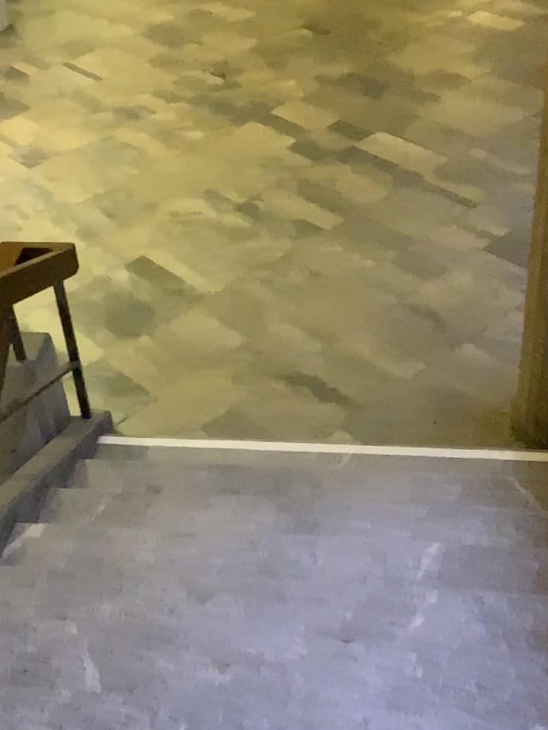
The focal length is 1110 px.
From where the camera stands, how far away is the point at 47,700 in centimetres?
272

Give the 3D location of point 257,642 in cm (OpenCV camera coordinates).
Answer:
(-5, 75, 302)

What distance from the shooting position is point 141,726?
2610 mm

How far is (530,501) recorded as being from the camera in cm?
408

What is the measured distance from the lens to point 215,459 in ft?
14.7

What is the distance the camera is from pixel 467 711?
2673mm

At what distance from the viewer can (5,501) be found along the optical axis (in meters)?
3.89

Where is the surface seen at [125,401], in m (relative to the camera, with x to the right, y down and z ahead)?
(-0.65, 0.16, 4.85)

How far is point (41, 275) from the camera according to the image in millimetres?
3779

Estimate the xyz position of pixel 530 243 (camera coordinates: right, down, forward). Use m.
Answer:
(0.96, -0.45, 4.21)

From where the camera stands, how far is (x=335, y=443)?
4705mm

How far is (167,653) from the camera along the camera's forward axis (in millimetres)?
2964
